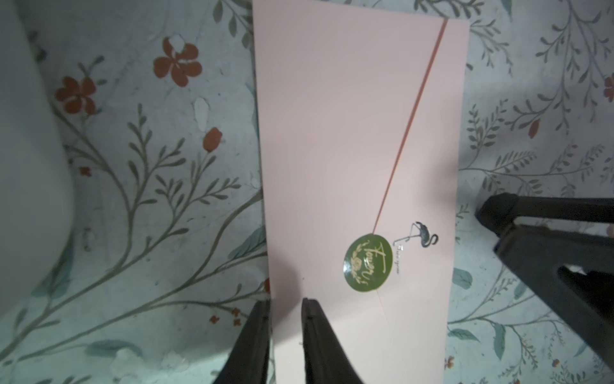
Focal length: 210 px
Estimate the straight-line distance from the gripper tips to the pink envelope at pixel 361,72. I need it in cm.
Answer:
10.4
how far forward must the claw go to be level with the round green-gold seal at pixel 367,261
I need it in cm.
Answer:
1.9
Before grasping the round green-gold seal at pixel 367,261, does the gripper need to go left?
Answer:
No.
